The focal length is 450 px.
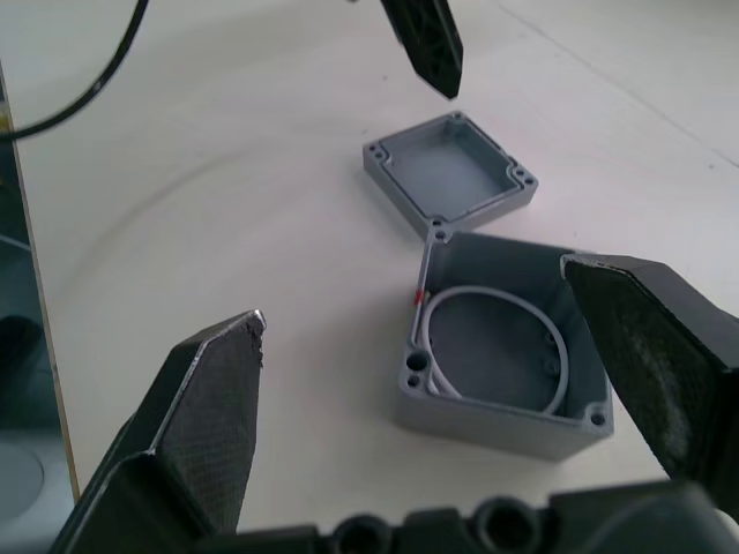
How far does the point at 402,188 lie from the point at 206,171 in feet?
0.369

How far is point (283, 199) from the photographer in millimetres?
250

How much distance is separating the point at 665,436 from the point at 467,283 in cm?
14.8

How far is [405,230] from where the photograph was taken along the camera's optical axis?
9.71 inches

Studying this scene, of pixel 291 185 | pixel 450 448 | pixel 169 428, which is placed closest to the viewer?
pixel 169 428

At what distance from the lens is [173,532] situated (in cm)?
6.3

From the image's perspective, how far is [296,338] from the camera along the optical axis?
0.656 ft

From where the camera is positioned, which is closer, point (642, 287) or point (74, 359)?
point (642, 287)

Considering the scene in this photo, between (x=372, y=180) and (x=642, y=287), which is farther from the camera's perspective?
(x=372, y=180)

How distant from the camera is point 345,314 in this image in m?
0.210

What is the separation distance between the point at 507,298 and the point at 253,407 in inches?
5.85

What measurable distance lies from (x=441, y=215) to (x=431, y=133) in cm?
7.3

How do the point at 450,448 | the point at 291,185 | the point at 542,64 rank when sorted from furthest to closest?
the point at 542,64, the point at 291,185, the point at 450,448

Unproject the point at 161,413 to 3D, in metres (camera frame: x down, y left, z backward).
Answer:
(0.020, 0.030, -0.064)

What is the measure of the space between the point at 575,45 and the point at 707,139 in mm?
145

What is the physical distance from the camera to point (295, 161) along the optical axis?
0.882 ft

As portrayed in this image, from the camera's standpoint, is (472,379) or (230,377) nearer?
(230,377)

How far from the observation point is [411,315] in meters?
0.213

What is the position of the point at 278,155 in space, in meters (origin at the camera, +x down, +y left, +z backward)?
(-0.071, 0.055, -0.270)

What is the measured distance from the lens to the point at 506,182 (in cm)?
26.6

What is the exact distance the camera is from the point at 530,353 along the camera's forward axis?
0.658 ft

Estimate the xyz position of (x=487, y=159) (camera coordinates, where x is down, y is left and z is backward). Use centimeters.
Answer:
(-7.0, -7.2, -27.6)

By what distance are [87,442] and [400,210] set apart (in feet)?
0.593
